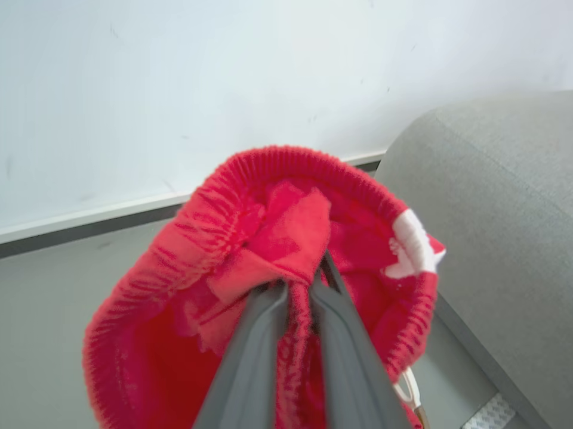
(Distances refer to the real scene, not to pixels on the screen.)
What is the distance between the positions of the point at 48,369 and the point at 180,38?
0.557 m

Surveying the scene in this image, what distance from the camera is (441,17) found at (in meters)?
0.628

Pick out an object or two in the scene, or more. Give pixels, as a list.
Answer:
- red fabric (267, 239)

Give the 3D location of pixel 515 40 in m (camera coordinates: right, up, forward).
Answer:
(0.630, 0.481, 0.774)

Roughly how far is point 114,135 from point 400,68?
62.2cm

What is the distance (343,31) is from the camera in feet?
1.821

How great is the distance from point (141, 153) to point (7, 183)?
216 mm

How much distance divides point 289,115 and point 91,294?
532 mm

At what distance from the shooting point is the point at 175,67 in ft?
1.548

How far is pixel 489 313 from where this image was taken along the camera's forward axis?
0.415 m

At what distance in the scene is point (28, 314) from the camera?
49.0 cm

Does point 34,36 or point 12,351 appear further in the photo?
point 12,351

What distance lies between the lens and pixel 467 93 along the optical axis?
844 mm

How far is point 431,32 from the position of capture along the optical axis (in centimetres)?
64.2

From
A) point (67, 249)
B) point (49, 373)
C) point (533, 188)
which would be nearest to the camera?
point (533, 188)

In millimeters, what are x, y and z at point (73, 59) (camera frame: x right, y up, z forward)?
(-297, 217, 405)

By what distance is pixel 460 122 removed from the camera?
457 millimetres

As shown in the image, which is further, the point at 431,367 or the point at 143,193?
the point at 143,193
